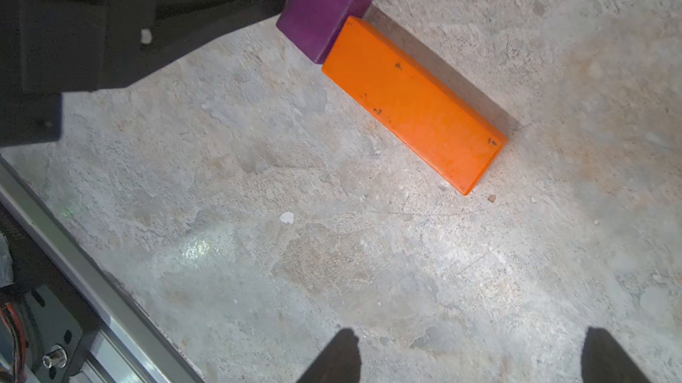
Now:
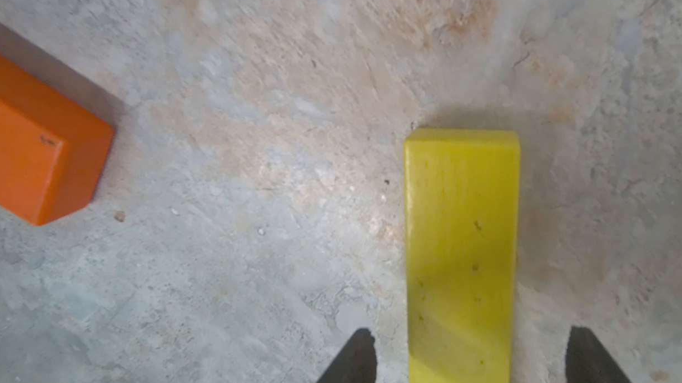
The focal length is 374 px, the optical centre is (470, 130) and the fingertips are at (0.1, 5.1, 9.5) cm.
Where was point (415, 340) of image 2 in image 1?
out of view
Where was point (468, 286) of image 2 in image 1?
out of view
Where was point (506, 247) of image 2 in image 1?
out of view
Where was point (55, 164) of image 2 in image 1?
[490, 156]
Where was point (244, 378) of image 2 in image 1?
[552, 333]
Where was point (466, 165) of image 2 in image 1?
out of view
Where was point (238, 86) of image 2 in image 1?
[605, 119]
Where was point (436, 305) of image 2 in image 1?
out of view
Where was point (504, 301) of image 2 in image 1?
out of view
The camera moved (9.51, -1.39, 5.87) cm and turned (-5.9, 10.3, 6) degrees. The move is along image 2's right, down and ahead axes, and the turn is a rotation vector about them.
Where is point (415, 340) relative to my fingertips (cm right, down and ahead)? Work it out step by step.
Same point in image 1: out of view, so can't triangulate
Estimated depth ~ 10.4 cm
Right of the camera ~ -1.5 cm
Down from the camera ~ 5.4 cm
Offset = (right, down, depth) - fingertips = (-1.5, 5.4, 10.4) - (0.1, 5.1, 9.5) = (-1.6, 0.3, 0.9) cm
Would closing now pinch that exact spot? maybe
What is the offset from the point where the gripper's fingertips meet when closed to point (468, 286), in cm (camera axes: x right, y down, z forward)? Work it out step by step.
Same point in image 1: out of view, so can't triangulate
Estimated depth ~ 10.0 cm
Right of the camera ~ -0.1 cm
Down from the camera ~ 3.9 cm
Offset = (right, down, depth) - fingertips = (-0.1, 3.9, 10.0) - (0.1, 5.1, 9.5) = (-0.2, -1.2, 0.5) cm
Would closing now pinch that exact spot? maybe
